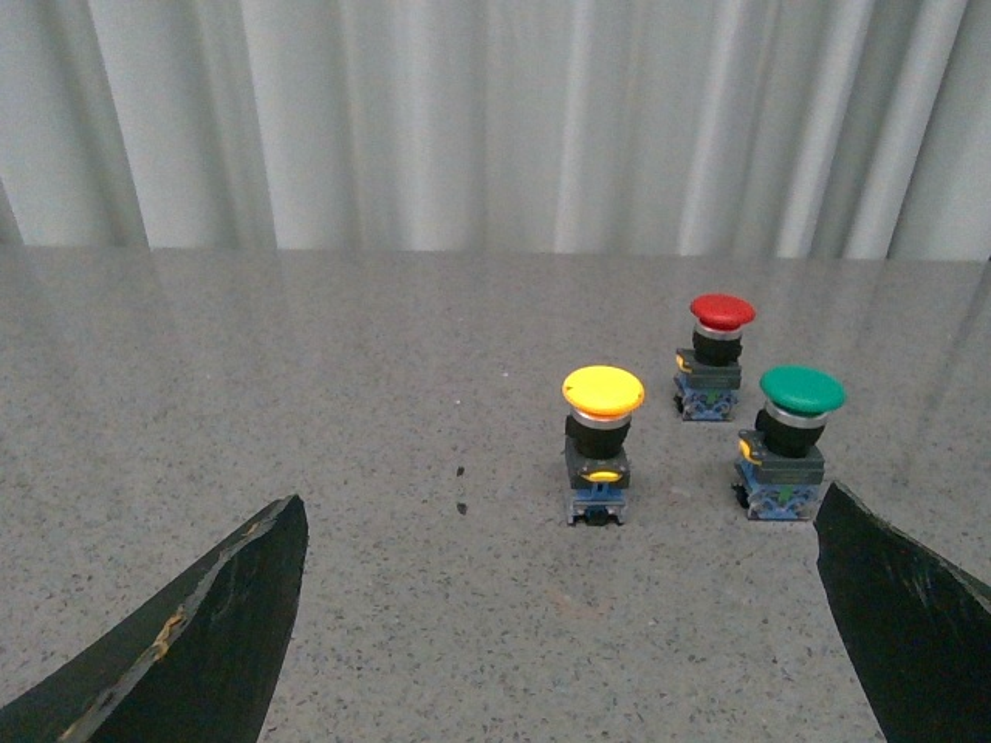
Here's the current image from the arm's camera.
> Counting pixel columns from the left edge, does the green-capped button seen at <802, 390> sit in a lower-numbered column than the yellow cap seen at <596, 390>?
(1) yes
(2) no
2
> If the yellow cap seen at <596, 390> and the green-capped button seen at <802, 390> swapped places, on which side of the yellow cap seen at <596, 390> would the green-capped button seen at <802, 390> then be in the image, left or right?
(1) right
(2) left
2
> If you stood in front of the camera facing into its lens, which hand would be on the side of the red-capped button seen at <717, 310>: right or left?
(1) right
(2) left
2
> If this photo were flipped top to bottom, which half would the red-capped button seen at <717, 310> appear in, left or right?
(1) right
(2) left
1
